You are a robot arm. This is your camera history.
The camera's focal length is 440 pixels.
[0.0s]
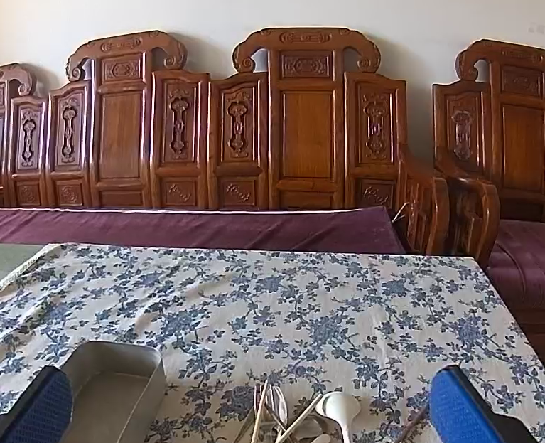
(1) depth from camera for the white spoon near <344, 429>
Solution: About 0.44 m
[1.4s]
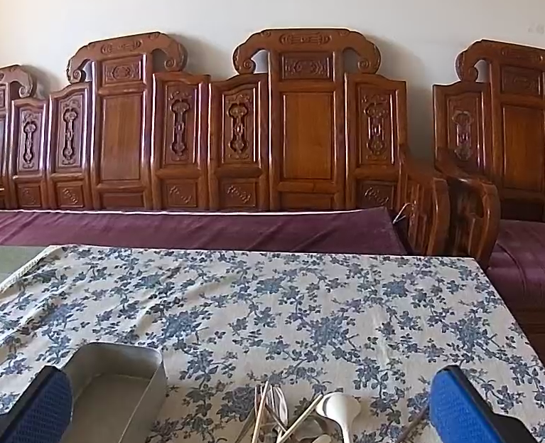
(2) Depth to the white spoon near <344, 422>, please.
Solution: About 0.45 m
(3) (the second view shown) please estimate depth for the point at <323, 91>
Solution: About 1.50 m
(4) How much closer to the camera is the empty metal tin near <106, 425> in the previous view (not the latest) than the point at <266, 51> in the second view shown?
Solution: 1.06 m
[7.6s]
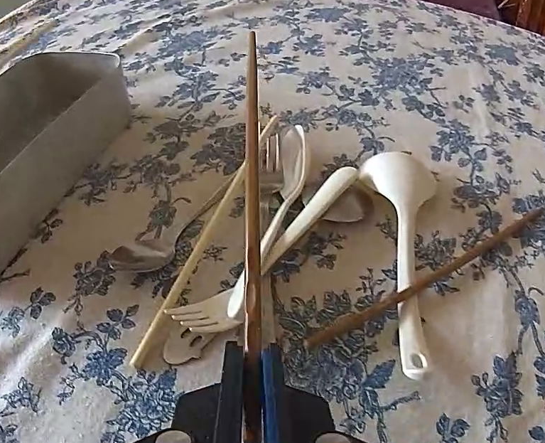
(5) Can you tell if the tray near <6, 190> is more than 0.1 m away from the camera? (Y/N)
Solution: Y
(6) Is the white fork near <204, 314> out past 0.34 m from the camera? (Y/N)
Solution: N
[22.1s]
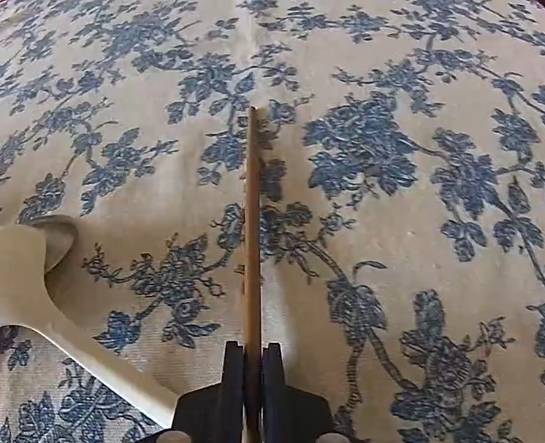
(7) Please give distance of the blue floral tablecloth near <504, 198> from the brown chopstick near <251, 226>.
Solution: About 0.10 m
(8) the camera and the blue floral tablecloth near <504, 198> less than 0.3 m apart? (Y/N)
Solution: Y
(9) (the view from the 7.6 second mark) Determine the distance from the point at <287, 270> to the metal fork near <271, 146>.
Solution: About 0.11 m
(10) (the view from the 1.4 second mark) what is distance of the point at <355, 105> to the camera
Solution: About 1.49 m
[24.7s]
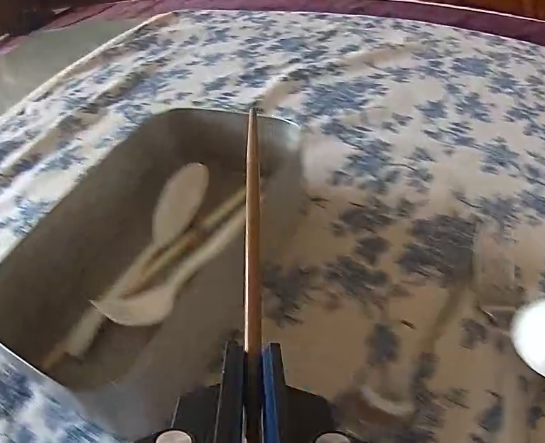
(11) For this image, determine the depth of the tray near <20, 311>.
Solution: About 0.23 m
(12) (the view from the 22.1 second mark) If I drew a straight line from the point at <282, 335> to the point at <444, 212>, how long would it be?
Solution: About 0.08 m
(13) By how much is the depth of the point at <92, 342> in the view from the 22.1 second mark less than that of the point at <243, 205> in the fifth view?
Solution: 0.17 m
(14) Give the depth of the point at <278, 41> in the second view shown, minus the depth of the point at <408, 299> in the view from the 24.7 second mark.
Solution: 1.25 m
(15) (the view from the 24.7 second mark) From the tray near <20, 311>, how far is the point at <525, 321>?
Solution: About 0.28 m
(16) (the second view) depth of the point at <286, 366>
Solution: About 0.58 m
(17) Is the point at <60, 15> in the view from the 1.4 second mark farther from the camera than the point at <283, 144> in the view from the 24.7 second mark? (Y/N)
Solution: Y
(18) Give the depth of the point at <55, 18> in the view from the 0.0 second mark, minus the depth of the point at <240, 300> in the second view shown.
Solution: 0.82 m
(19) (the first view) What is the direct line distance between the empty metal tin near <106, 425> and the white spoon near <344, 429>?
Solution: About 0.28 m
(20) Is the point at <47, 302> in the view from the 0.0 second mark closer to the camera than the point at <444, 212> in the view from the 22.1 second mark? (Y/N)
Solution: N
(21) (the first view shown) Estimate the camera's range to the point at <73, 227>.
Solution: About 1.41 m
